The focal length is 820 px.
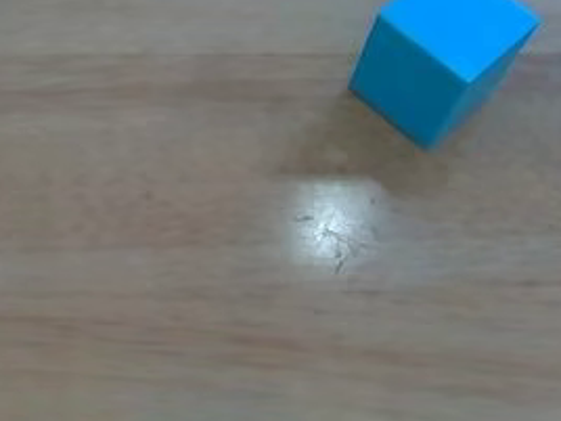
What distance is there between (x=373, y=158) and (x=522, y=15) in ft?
0.164

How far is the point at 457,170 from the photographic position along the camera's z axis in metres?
0.237

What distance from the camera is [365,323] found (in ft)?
0.686

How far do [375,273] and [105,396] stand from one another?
0.249 feet

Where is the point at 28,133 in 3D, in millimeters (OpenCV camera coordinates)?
(-68, -21, 219)

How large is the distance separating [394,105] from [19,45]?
0.107m

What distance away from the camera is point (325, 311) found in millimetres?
209

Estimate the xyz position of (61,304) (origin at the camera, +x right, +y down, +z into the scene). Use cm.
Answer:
(-5.4, 2.3, 19.6)

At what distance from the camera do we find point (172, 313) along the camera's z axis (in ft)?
0.659

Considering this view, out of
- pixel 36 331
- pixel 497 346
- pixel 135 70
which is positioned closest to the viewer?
pixel 36 331

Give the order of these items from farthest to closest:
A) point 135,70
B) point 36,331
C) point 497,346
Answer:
point 135,70, point 497,346, point 36,331

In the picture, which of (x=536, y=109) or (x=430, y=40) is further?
(x=536, y=109)

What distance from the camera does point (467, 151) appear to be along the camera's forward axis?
0.241 meters

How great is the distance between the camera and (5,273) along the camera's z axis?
0.197 meters

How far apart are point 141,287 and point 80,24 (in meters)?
0.086

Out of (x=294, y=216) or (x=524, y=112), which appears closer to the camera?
(x=294, y=216)

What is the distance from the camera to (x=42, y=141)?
219 millimetres

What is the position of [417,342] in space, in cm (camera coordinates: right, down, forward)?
(3.3, 3.3, 20.9)

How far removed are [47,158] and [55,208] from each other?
1.6 cm

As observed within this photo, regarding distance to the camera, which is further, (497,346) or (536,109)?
(536,109)

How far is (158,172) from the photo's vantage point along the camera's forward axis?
22.0 centimetres

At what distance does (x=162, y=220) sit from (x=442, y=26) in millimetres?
85

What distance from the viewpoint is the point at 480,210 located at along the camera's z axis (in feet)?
0.761
